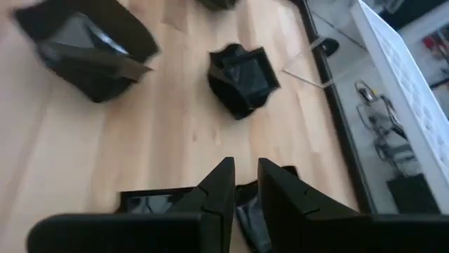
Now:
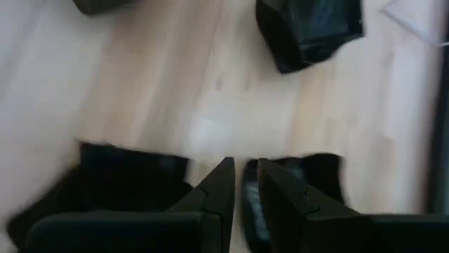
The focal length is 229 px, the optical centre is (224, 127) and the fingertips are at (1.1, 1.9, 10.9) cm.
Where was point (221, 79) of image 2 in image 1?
[195, 133]
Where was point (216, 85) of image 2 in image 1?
[193, 138]
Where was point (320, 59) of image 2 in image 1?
[259, 105]
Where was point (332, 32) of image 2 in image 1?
[260, 88]
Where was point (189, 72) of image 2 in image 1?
[171, 131]
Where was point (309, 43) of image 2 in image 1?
[250, 96]
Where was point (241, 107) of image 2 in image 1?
[215, 151]
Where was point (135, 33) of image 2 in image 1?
[126, 109]
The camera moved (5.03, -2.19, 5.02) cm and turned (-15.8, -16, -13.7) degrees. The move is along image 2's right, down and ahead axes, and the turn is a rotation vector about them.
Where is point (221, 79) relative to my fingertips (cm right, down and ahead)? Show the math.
Match in image 1: (195, 133)
Lens distortion: small
Corrected for the turn = (195, 133) rotated by (15.8, 16, 13.7) degrees = (267, 69)
Shift in x = 267 - 221 = 46 px
Pixels from centre = 267 - 224 = 43 px
Depth = (focal length · move right - pixels from centre · move ahead) / shift = (229 · 5.03 - 43 · 5.02) / 46 = (1151.87 - 215.86) / 46 = 936.01 / 46 = 20.3 cm
Right of the camera = (x - centre x) · depth / focal length = (221 - 224) · 20.3 / 229 = -0.3 cm
Down from the camera = (y - centre y) · depth / focal length = (79 - 127) · 20.3 / 229 = -4.3 cm
From the fingertips = (right, down, depth) - fingertips = (-0.3, -4.3, 20.3) - (1.1, 1.9, 10.9) = (-1.4, -6.2, 9.4) cm
Would the fingertips close on that exact spot? no
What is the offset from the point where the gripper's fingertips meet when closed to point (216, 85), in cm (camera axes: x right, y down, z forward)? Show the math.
Match in image 1: (193, 138)
Lens distortion: small
Corrected for the turn = (193, 138) rotated by (15.8, 16, 13.7) degrees = (263, 74)
Shift in x = 263 - 216 = 47 px
Pixels from centre = 263 - 224 = 39 px
Depth = (focal length · move right - pixels from centre · move ahead) / shift = (229 · 5.03 - 39 · 5.02) / 47 = (1151.87 - 195.78) / 47 = 956.09 / 47 = 20.3 cm
Right of the camera = (x - centre x) · depth / focal length = (216 - 224) · 20.3 / 229 = -0.7 cm
Down from the camera = (y - centre y) · depth / focal length = (85 - 127) · 20.3 / 229 = -3.7 cm
From the fingertips = (right, down, depth) - fingertips = (-0.7, -3.7, 20.3) - (1.1, 1.9, 10.9) = (-1.8, -5.6, 9.4) cm
Would the fingertips close on that exact spot? no
